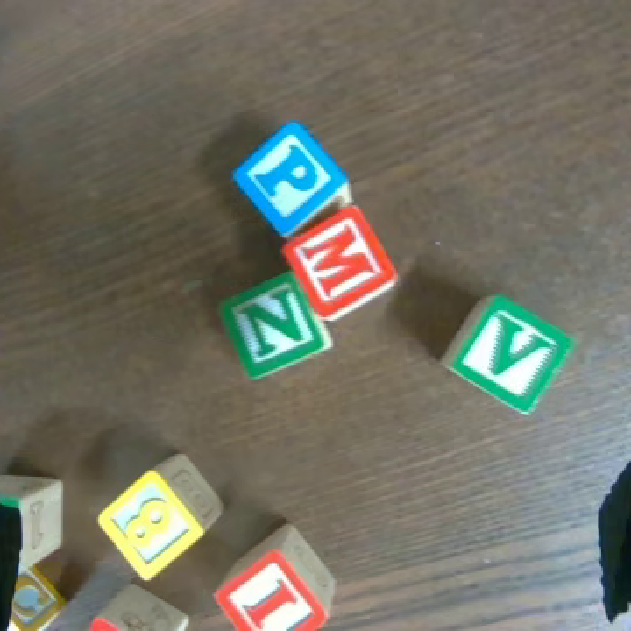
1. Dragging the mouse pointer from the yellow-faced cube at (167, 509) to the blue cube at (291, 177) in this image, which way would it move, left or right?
right
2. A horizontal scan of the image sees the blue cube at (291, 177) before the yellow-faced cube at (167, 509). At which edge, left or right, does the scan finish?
left
